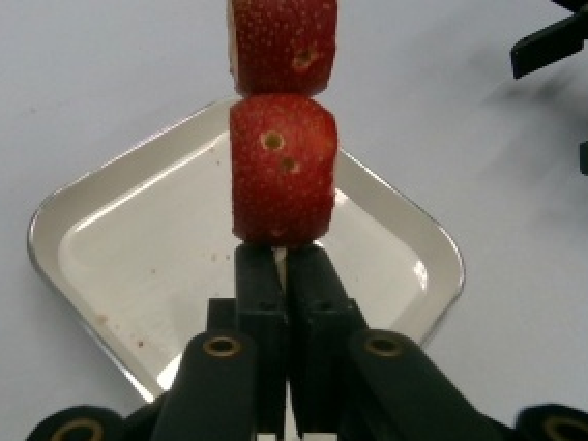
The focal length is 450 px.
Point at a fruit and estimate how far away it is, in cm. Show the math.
Location: (282, 127)
Endpoints: (283, 94), (283, 245)
Size in pixels = 245 - 94 = 151 px
Physical size ≈ 2.9 cm
Distance = focal length × physical size / size in pixels = 450 × 2.9 / 151 = 8.6 cm
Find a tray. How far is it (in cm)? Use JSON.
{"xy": [133, 243], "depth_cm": 20.2}
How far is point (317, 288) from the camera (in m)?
0.080
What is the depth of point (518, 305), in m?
0.217
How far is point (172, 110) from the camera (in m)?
0.253
